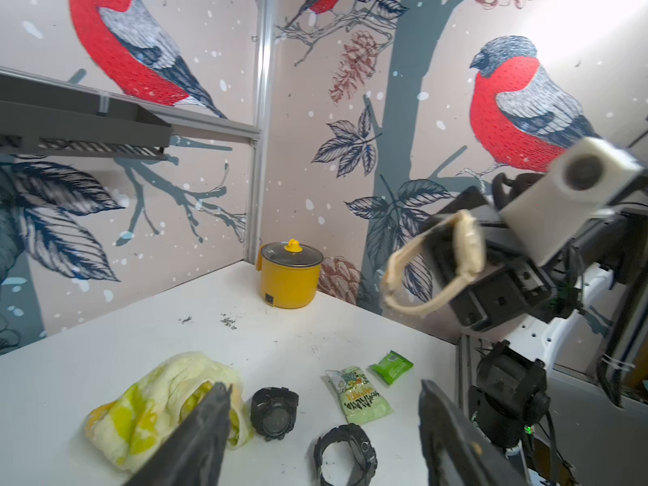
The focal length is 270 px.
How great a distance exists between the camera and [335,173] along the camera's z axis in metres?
0.80

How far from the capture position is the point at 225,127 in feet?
2.49

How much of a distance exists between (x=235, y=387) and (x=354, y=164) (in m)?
0.58

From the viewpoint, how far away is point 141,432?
0.34m

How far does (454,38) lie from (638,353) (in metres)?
0.75

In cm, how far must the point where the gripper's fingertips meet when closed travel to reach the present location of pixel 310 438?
39.3

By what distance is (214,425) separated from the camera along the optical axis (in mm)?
82

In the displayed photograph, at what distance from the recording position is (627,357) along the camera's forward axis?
1.956 ft

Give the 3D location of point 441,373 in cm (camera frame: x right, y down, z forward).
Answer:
(25.3, 26.2, 59.4)

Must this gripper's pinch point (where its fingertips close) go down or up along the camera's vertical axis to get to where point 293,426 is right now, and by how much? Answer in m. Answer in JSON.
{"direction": "down", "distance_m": 0.206}

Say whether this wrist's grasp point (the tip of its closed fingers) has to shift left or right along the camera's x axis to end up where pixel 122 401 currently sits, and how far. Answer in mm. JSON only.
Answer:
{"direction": "left", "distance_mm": 272}

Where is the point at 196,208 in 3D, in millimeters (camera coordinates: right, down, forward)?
(-371, -94, 792)

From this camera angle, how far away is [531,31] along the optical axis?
0.55 metres

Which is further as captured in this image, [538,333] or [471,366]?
[471,366]

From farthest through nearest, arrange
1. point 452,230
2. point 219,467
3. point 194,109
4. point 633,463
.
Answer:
1. point 194,109
2. point 633,463
3. point 452,230
4. point 219,467

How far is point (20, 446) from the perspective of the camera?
0.34m

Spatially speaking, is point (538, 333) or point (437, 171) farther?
point (437, 171)

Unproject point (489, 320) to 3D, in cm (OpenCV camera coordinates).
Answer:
(13.2, 5.8, 21.9)

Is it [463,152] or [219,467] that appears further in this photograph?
[463,152]

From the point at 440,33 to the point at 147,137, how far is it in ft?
2.10

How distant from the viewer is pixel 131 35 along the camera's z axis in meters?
0.55

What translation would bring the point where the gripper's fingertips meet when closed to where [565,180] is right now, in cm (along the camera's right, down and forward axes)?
(16.4, -8.8, 8.8)

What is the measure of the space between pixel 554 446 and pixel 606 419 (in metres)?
0.20

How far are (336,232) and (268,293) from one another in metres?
0.27

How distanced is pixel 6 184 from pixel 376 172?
73.9 centimetres

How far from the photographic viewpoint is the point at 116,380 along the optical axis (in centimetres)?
45.3

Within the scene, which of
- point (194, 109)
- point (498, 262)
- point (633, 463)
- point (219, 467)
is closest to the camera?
point (219, 467)
